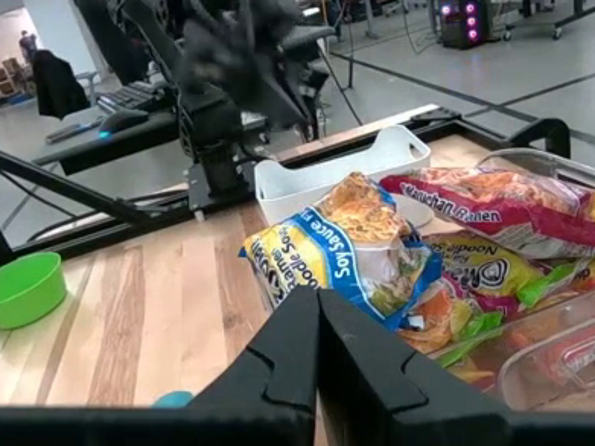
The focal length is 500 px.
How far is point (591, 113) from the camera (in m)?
2.793
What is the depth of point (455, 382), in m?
0.064
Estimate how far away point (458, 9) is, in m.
4.789
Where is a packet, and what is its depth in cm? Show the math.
Position in the image: (550, 219)
Edge pixels: (511, 248), (523, 173)
Size in the image = √((523 - 511)² + (248 - 173)²) = 76 px
Physical size ≈ 4.5 cm
Depth = focal length · physical size / size in the image = 500 · 4.5 / 76 = 29.6 cm
